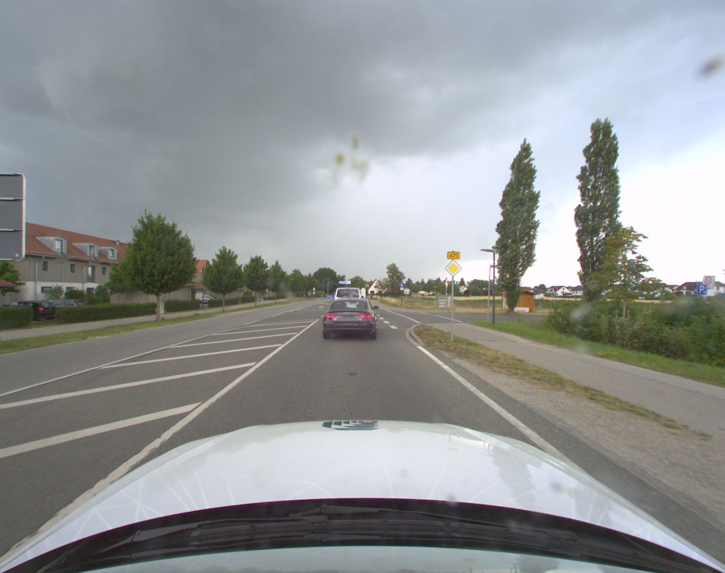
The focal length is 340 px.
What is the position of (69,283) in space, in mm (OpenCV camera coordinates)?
(-36458, -363, 40332)

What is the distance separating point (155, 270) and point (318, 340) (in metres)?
16.1

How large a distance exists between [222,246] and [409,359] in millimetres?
32605

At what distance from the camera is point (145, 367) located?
7060 mm

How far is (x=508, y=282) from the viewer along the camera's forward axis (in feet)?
102

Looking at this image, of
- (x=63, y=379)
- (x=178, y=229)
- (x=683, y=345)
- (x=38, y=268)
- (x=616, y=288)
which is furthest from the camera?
(x=38, y=268)

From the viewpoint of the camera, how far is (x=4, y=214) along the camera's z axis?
1068cm

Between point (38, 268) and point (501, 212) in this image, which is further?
point (38, 268)

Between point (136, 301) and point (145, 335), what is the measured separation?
27.5 meters

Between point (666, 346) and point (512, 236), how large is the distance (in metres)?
19.7

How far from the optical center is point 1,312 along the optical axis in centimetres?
1767

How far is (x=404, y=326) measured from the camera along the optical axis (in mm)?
16255

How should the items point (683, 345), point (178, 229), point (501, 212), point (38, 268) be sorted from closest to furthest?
point (683, 345), point (178, 229), point (501, 212), point (38, 268)

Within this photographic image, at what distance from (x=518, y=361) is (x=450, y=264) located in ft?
13.5

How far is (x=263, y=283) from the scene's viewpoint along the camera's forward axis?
4620 cm

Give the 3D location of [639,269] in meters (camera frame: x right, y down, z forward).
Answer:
(12.14, -0.72, 15.70)

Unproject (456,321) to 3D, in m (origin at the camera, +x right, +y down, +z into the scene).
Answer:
(5.99, 2.25, 22.47)

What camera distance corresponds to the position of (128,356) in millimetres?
8209

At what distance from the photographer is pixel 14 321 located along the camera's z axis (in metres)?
18.6

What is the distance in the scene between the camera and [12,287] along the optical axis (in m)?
19.6

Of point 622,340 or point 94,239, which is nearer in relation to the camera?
point 622,340

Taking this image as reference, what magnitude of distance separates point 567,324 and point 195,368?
1556 cm

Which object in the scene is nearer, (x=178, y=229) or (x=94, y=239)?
(x=178, y=229)
